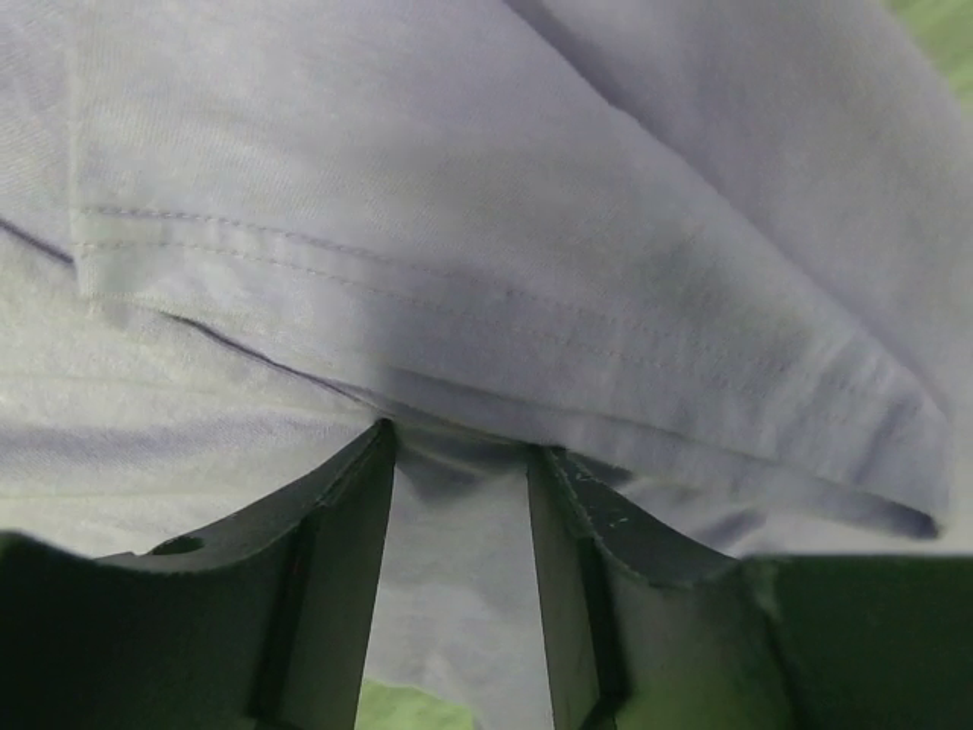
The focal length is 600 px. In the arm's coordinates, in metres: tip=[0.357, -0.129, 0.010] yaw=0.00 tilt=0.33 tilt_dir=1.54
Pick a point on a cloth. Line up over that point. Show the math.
Cloth: pixel (654, 236)
Going straight down, the gripper lands at: (460, 439)
Gap right in the picture ≈ 0.038 m
Gap up in the picture ≈ 0.056 m
Picture right, in the arm's axes = (cos(yaw), sin(yaw)) = (cos(0.00), sin(0.00)) = (1.000, 0.000)
Picture up, in the arm's axes = (-sin(yaw), cos(yaw)) = (0.000, 1.000)
Move = gap right × picture right + gap up × picture up = 0.038 × (1.000, 0.000) + 0.056 × (0.000, 1.000) = (0.038, 0.056) m
Target = tip + move = (0.357, -0.129) + (0.038, 0.056) = (0.395, -0.073) m
Distance to move = √(0.038² + 0.056²) = 0.068 m
Lined up before moving (within 0.02 m)? 0.068 ≥ 0.02, so no
